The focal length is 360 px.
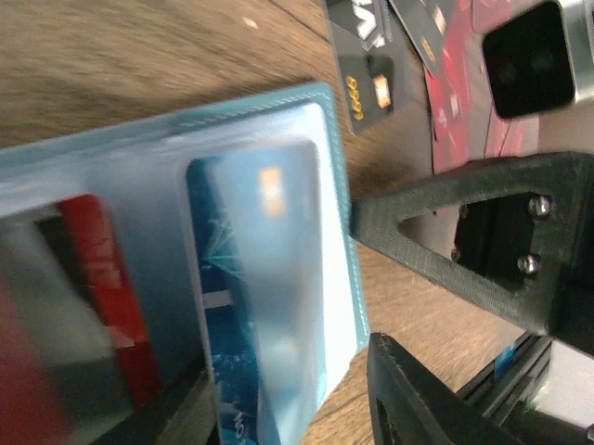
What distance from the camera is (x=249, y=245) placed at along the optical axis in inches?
3.24

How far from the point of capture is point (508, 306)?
12.7 cm

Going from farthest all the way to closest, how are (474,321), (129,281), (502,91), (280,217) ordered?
(474,321)
(502,91)
(280,217)
(129,281)

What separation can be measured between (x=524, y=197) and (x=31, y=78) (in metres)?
0.147

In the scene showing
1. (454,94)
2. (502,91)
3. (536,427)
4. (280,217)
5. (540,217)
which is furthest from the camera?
(536,427)

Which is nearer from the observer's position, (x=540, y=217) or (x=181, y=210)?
(x=181, y=210)

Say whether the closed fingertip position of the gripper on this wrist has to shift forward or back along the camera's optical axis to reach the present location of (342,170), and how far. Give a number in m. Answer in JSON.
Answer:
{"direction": "forward", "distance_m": 0.030}

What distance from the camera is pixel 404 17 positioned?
155 millimetres

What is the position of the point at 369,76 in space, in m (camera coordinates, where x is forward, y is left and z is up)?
(0.141, -0.027, 0.058)

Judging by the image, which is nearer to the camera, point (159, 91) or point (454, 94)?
point (159, 91)

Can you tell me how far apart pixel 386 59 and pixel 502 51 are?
0.054 m

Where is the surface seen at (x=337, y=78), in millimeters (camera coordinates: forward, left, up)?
(127, -13, 52)

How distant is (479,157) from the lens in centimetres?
24.9

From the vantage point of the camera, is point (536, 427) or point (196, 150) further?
point (536, 427)

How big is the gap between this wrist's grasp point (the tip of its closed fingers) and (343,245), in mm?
46

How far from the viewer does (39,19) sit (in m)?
0.064

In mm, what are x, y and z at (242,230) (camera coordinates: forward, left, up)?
(81, 13, -1)

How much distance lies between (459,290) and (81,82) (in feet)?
0.415

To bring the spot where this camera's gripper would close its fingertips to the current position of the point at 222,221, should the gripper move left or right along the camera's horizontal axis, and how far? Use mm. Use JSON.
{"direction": "left", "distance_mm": 17}

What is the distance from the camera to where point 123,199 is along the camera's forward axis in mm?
67

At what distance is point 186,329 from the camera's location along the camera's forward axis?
7.7 centimetres

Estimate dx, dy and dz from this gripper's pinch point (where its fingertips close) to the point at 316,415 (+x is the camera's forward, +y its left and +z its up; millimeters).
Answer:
(42, -5, -37)

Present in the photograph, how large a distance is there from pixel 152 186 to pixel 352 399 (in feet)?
0.419

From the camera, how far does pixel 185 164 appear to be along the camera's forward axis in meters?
0.075

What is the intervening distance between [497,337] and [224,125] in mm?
344

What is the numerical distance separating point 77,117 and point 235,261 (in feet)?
0.139

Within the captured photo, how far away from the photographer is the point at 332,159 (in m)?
0.121
